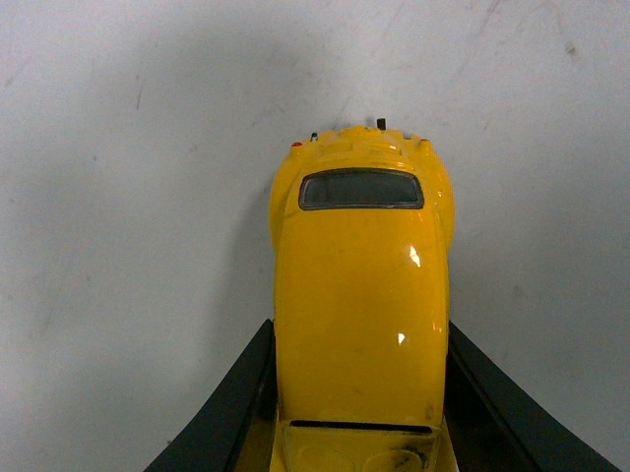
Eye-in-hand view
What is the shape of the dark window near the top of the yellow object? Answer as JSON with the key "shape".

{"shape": "rounded rectangle"}

Does pixel (82, 19) or pixel (552, 209) sit farther from the camera?

pixel (82, 19)

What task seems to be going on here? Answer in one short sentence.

A gripper seems to be grasping a yellow toy car.

How far is the beetle at (359, 286) from where the picture was taken? Answer in cm. Leave out the unit.

7.6

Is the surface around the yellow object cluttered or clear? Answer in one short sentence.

The surface is clear apart from some small marks and scratches.

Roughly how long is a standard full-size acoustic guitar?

About 1 metre

Looking at this photo, what's the depth of pixel (551, 153)? Answer in cm. Leave out the unit.

10.9

